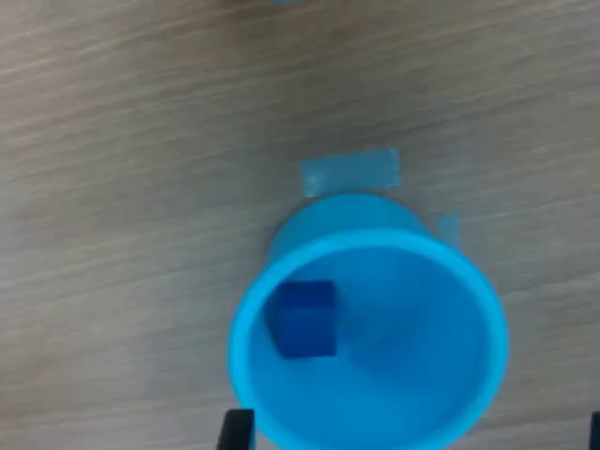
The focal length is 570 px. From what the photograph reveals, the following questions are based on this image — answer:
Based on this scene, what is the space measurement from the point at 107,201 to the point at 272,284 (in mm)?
108

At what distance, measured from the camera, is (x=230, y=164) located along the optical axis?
259mm

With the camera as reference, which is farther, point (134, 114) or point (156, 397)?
point (156, 397)

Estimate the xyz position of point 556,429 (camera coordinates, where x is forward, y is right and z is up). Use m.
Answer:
(0.307, 0.136, -0.108)

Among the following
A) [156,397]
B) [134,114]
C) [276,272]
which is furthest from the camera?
[156,397]

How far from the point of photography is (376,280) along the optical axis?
272 mm

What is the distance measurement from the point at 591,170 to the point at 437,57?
8.7 centimetres

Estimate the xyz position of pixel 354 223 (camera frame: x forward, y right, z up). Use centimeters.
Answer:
(20.7, 2.0, 0.1)

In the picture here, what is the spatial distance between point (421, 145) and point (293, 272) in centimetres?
8.2

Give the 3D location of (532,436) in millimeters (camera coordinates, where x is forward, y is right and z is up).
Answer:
(309, 125, -112)

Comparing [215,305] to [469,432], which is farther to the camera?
[469,432]

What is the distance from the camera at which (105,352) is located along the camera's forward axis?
292mm

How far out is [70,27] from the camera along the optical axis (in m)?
0.239

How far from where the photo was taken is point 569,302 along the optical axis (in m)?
0.281

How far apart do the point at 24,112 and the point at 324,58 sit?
132mm

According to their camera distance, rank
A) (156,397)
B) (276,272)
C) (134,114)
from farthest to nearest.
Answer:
(156,397), (134,114), (276,272)

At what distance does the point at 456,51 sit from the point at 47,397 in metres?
0.262

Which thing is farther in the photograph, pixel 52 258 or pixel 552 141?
pixel 52 258

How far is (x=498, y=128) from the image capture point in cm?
25.3

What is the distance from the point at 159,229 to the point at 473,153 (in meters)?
0.148

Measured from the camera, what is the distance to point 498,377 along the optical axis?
20.8 centimetres

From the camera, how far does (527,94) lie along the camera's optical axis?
248mm

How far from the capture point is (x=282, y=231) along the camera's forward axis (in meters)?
0.256
